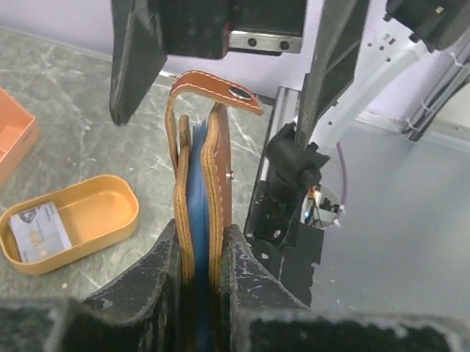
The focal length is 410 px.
### what length is the orange oval tray near <106, 208>
a: 195 millimeters
b: 127 millimeters
a: 195 millimeters

